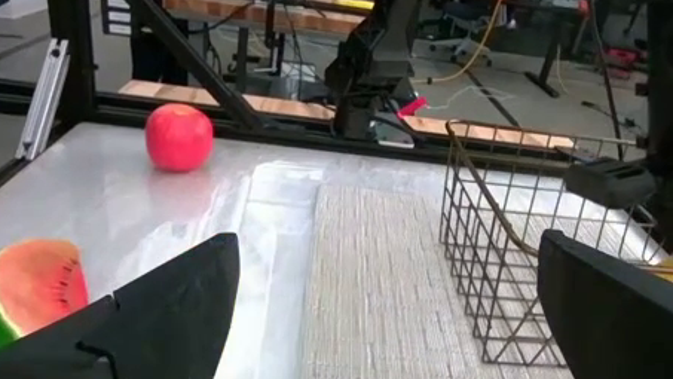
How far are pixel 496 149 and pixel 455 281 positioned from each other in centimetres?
33.1

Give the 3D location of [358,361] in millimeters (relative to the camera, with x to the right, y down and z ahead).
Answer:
(17, 125, 354)

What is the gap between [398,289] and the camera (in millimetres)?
430

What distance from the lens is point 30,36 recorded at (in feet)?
11.234

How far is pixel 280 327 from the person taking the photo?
14.77 inches

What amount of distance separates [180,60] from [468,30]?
156.61 inches

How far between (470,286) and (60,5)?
549mm

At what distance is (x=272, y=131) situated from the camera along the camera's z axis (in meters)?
0.648

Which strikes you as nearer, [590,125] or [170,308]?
[170,308]

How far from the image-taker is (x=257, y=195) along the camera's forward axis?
53.8 centimetres

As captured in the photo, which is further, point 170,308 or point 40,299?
point 40,299

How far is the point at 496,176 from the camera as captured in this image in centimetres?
66.4

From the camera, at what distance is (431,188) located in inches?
23.81

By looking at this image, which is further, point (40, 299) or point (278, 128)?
point (278, 128)

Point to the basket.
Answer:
(507, 243)

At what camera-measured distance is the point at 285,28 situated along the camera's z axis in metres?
1.566

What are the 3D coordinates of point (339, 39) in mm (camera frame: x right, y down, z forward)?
(12, -494, 1573)

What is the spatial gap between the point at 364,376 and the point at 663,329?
29.9 cm
